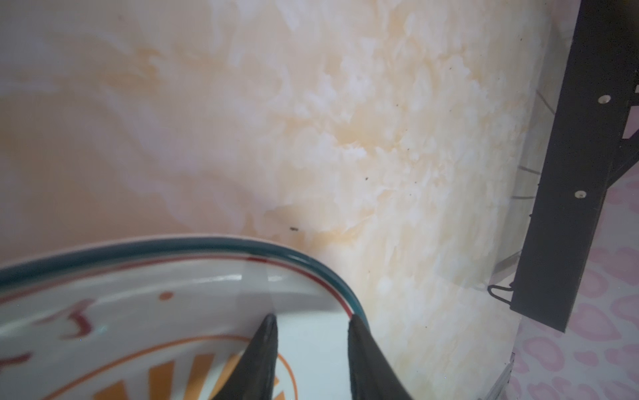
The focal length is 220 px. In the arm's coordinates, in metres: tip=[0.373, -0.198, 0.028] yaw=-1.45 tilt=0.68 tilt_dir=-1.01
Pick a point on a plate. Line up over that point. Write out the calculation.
Plate: at (131, 320)
Going straight down, the gripper lands at: (290, 309)
Gap right in the picture ≈ -0.056 m
Gap up in the picture ≈ 0.021 m, after correcting for the viewing angle (in raw pixels, the point is below the landing spot)
Picture right, in the arm's axes = (cos(yaw), sin(yaw)) = (cos(-1.45), sin(-1.45)) = (0.121, -0.993)
Picture up, in the arm's axes = (-sin(yaw), cos(yaw)) = (0.993, 0.121)
Move = gap right * picture right + gap up * picture up = -0.056 * (0.121, -0.993) + 0.021 * (0.993, 0.121) = (0.014, 0.058) m
New position = tip + move = (0.373, -0.198) + (0.014, 0.058) = (0.387, -0.140) m
Distance to move = sqrt(0.014^2 + 0.058^2) = 0.060 m
Lined up before moving (within 0.02 m)? 0.060 >= 0.02, so no
